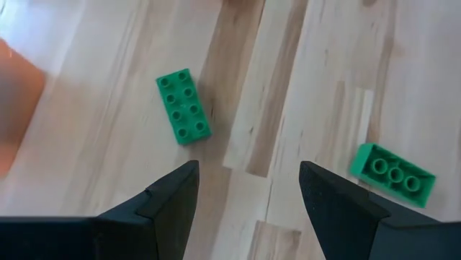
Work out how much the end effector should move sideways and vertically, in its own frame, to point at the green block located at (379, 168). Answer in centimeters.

Right 12 centimeters, down 5 centimeters

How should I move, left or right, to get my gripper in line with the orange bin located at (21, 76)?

Left

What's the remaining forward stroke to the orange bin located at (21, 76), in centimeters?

Approx. 10 centimeters

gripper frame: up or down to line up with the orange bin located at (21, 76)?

Up

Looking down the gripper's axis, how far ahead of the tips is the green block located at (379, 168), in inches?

Approx. 4 inches

